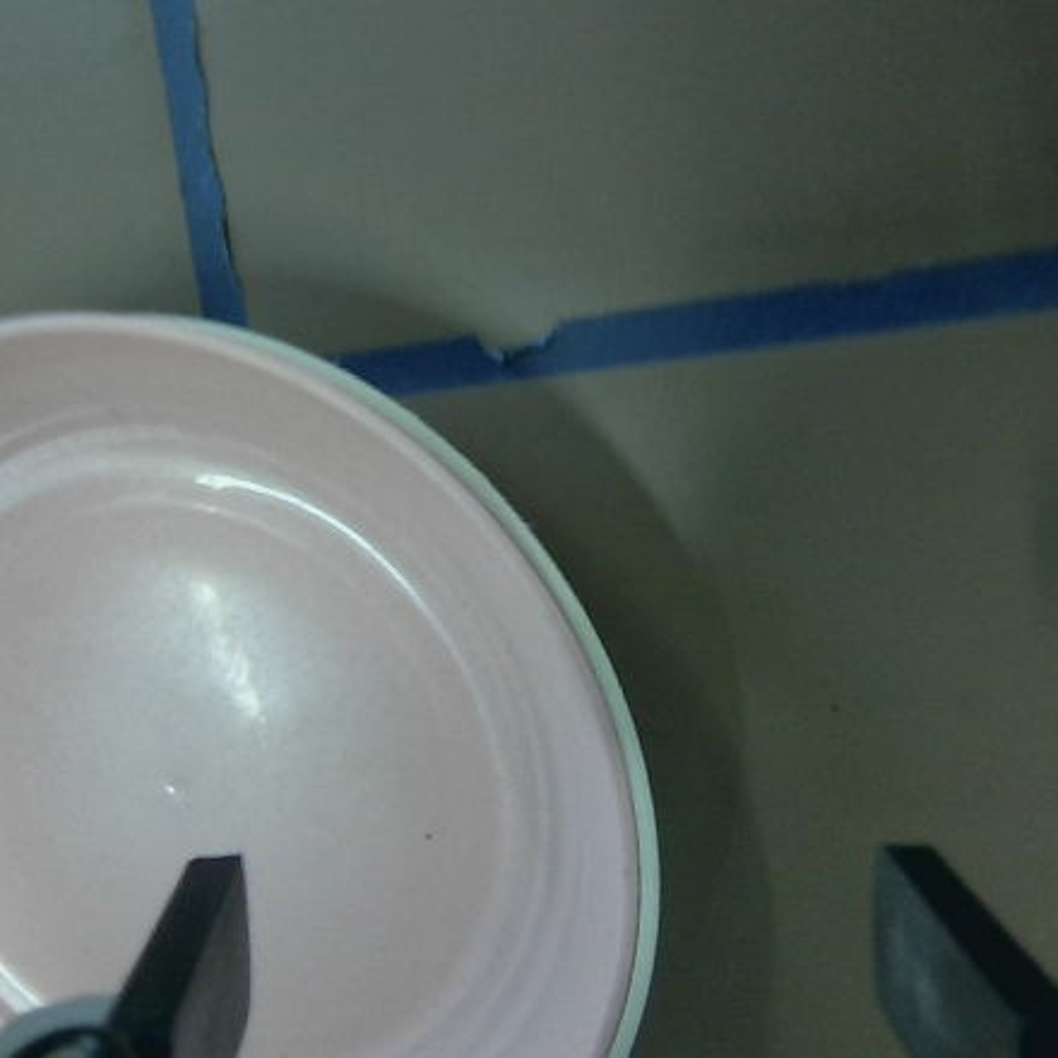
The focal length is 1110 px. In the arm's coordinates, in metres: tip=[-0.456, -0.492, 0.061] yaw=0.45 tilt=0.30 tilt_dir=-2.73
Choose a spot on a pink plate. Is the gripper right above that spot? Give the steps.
Pink plate: pixel (94, 602)
Where the gripper would land: (607, 781)
Gap right in the image ≈ -0.117 m
Gap up in the image ≈ 0.025 m
Image right, in the arm's axes = (cos(yaw), sin(yaw)) = (cos(0.45), sin(0.45)) = (0.900, 0.435)
Image up, in the arm's axes = (-sin(yaw), cos(yaw)) = (-0.435, 0.900)
Move = gap right × image right + gap up × image up = -0.117 × (0.900, 0.435) + 0.025 × (-0.435, 0.900) = (-0.116, -0.028) m
New position = tip + move = (-0.456, -0.492) + (-0.116, -0.028) = (-0.572, -0.520) m
Distance to move = √((-0.116)² + (-0.028)²) = 0.119 m
Lined up (within 0.02 m)? 0.119 ≥ 0.02, so no
